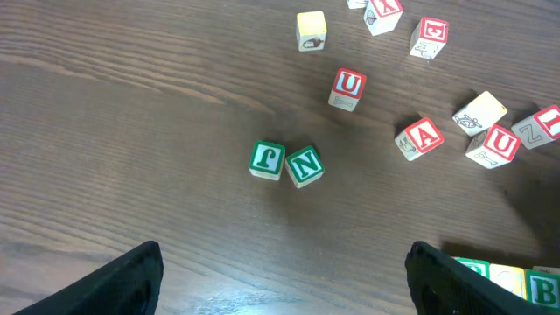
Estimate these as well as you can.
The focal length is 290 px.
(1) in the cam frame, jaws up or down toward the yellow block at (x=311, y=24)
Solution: up
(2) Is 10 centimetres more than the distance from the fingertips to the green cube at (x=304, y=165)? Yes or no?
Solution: no
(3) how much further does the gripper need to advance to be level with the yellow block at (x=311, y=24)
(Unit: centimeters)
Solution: 28
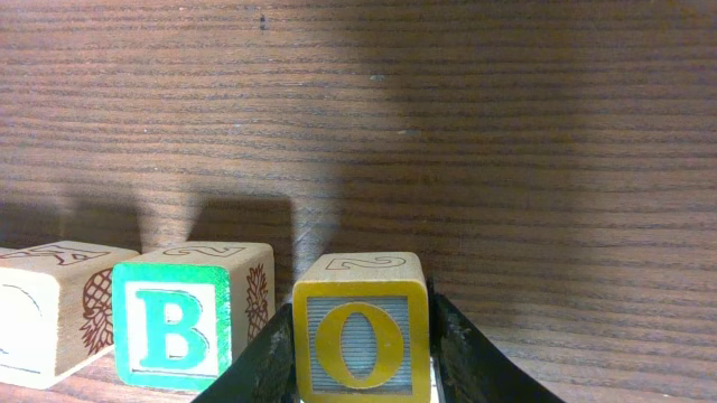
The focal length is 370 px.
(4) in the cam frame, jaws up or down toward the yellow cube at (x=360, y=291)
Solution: up
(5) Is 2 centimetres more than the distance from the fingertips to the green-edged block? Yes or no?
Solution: no
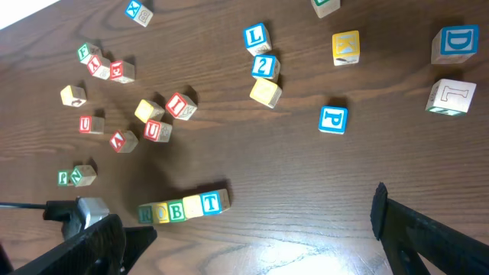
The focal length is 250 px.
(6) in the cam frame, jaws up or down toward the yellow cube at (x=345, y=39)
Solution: up
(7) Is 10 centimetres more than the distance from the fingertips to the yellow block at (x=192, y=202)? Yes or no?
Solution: no
